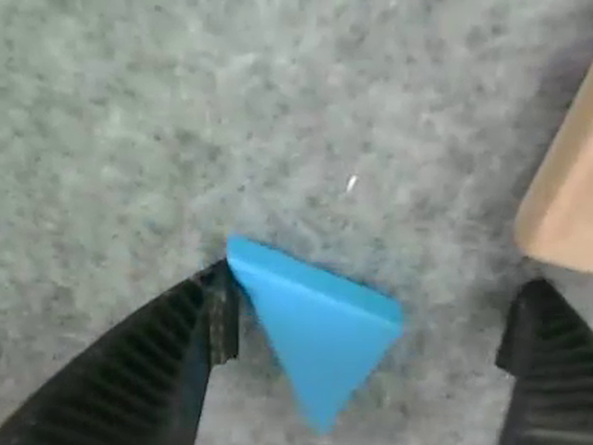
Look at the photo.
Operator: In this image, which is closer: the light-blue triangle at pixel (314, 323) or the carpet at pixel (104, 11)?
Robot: carpet
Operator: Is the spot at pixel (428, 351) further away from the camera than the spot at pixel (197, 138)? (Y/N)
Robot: Y
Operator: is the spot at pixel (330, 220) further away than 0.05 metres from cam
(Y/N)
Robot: Y
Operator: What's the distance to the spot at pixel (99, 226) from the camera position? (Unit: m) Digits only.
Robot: 0.116
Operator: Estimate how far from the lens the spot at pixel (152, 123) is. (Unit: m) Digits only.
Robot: 0.104
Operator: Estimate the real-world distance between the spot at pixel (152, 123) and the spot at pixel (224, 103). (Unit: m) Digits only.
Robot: 0.013
